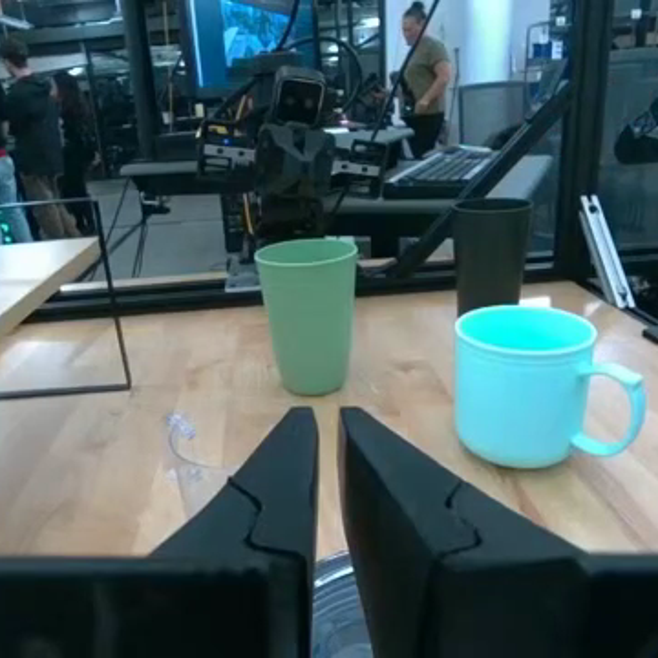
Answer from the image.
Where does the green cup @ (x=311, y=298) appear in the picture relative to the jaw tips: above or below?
In the picture, the green cup @ (x=311, y=298) is above the jaw tips.

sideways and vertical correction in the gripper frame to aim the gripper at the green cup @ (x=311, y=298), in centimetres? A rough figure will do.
Move the gripper 2 cm right and 8 cm down.

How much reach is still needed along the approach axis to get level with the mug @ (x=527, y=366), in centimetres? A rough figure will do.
23 cm along the approach axis.

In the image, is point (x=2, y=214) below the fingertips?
No.

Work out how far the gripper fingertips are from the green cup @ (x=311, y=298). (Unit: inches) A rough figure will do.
Distance is 14 in.

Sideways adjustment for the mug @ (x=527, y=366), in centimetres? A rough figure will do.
Maybe 14 cm right.

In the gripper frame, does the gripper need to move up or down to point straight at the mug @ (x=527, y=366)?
In the tool frame, pointing straight at the mug @ (x=527, y=366) requires the gripper to move down.

